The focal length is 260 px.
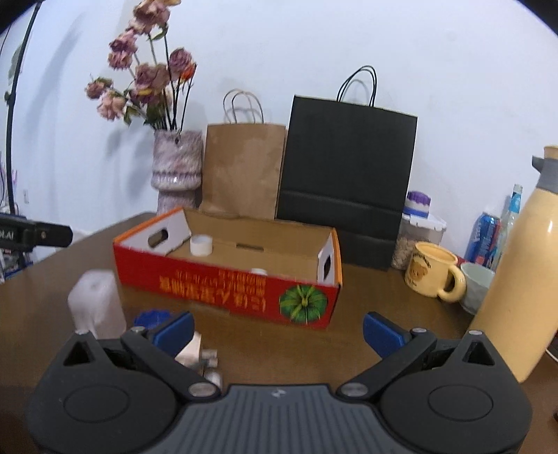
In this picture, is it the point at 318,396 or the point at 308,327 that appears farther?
the point at 308,327

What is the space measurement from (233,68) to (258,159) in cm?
27.6

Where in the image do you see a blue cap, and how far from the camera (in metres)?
(152, 318), 0.270 metres

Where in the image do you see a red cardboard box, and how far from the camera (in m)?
(227, 290), 0.320 m

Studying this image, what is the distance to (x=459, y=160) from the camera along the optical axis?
0.494 meters

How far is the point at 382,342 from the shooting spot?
4.19 inches

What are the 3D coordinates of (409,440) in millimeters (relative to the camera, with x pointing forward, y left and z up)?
(36, -25, -37)

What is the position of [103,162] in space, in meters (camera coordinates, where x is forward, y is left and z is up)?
(0.733, 0.635, 0.323)

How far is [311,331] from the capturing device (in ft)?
1.054

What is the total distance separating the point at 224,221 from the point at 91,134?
0.719 meters

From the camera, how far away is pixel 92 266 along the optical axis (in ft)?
1.265

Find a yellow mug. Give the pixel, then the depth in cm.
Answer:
(434,271), 41.2 cm

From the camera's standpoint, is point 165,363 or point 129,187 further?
point 129,187

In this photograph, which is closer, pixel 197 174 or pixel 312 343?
pixel 312 343

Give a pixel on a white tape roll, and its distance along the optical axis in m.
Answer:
(201, 243), 0.472 m

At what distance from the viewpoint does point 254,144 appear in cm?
54.6

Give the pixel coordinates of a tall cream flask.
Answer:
[520, 265]

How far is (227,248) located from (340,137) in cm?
31.9

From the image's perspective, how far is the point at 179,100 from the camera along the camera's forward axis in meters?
0.596

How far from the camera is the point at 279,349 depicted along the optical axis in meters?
0.286

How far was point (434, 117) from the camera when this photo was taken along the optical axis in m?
0.475

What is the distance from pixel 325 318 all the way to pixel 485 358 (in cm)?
25.8

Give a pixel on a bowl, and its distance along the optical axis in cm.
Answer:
(476,286), 35.3 cm
